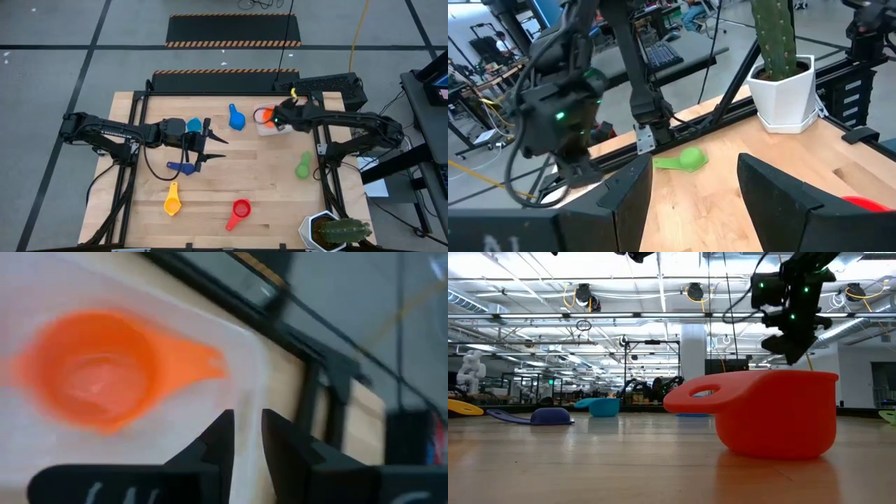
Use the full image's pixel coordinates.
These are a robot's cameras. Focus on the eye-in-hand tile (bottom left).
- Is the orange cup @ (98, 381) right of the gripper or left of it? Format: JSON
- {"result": "left"}
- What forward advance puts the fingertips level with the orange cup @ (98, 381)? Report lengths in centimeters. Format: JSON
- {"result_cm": 9.0}
